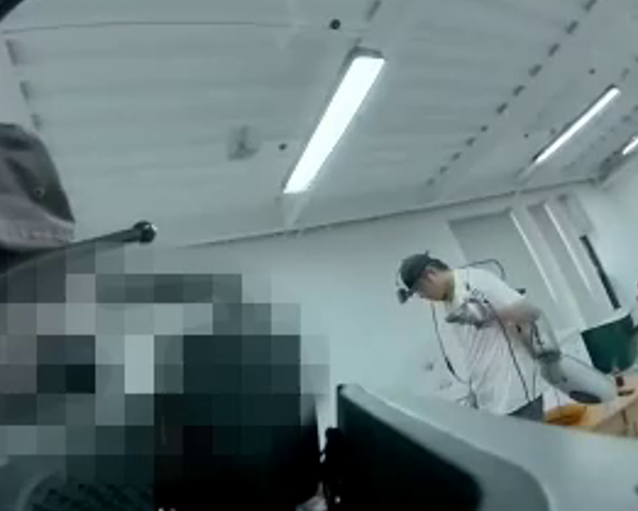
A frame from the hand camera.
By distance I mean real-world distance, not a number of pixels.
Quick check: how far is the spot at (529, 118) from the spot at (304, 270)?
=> About 2.68 meters.
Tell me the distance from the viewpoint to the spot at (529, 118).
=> About 3.39 meters.
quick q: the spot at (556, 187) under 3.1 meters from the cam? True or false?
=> False.
